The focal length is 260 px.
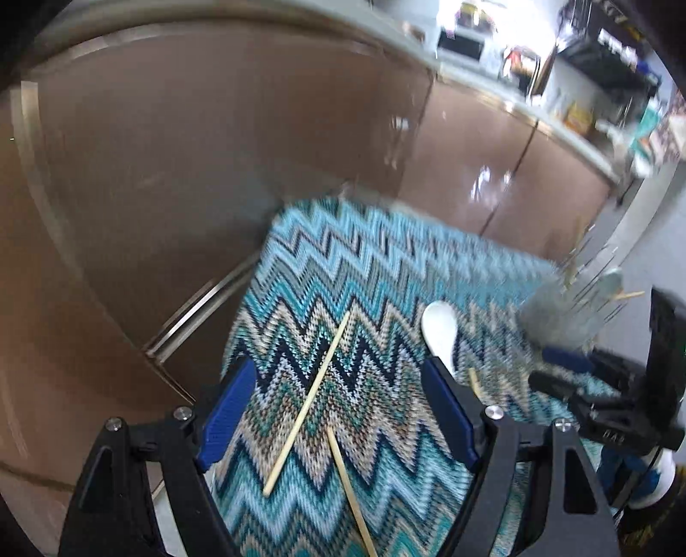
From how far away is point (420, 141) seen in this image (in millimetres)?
971

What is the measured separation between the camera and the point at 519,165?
810 mm

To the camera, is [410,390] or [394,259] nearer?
[410,390]

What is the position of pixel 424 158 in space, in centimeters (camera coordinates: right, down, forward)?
(37.5, -57.3, 101.5)

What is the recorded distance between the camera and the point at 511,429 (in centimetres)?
6.0

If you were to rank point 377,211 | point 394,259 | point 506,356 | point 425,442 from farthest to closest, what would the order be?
point 377,211, point 394,259, point 506,356, point 425,442

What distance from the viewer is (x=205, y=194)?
0.229 m

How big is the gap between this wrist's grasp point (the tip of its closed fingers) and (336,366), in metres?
0.112

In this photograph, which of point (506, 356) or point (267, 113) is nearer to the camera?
point (267, 113)

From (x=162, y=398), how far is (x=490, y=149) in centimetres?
125.9

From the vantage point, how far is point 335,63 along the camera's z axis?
0.886 ft

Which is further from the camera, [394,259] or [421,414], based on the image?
[394,259]

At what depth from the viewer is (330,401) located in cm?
21.3

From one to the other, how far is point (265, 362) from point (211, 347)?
193 mm

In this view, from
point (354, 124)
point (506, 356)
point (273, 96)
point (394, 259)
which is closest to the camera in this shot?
point (273, 96)

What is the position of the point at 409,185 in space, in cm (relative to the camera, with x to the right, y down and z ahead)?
(32.9, -48.6, 113.8)

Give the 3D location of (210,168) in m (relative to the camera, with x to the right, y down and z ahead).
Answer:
(-0.126, -0.117, 0.216)

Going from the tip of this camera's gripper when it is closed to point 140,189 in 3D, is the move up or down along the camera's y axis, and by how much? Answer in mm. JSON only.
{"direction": "up", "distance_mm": 114}

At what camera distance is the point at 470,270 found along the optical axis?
37.4 centimetres

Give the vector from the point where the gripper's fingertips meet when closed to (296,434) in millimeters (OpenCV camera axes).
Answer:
(-34, 82, 56)

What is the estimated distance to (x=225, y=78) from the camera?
16.0 centimetres

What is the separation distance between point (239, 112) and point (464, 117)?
0.994 m

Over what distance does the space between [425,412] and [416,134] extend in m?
1.074

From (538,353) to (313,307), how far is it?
12.52 inches

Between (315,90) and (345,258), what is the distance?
23.8 centimetres

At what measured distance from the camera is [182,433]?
6.1 centimetres

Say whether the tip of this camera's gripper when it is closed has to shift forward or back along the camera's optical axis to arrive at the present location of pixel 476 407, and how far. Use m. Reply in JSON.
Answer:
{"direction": "back", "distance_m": 0.054}
